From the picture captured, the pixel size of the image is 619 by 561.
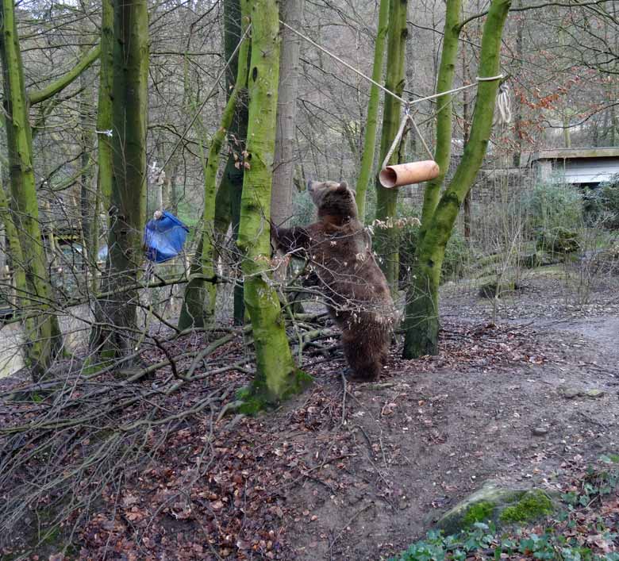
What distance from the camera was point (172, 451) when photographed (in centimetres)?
521

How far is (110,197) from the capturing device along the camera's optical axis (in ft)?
21.7

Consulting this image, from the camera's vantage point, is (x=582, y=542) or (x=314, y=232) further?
(x=314, y=232)

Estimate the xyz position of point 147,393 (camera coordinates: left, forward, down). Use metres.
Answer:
(1.57, 5.64, 1.09)

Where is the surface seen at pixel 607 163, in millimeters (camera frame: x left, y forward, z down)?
(-8492, 16656, -3347)

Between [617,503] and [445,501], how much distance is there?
43.1 inches

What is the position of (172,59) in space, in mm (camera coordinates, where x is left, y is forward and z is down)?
(2192, 9359, -3545)

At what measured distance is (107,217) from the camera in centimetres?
600

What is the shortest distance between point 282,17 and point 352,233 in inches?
113

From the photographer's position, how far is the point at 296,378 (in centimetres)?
545

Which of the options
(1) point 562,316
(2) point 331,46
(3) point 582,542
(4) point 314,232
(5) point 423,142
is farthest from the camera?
(2) point 331,46

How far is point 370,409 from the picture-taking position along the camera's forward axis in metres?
5.25

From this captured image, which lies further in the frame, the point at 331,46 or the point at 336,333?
the point at 331,46

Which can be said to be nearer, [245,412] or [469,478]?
[469,478]

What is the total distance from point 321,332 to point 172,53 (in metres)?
4.56

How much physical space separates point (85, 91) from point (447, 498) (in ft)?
31.9

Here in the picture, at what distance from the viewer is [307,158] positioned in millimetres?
18828

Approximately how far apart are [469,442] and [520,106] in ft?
28.6

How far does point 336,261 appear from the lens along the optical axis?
5898mm

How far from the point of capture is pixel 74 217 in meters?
5.53

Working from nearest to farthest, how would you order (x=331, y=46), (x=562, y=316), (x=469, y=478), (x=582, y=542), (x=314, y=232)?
(x=582, y=542) → (x=469, y=478) → (x=314, y=232) → (x=562, y=316) → (x=331, y=46)

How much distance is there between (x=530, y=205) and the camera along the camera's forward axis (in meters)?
13.8

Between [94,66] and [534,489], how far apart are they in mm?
8937
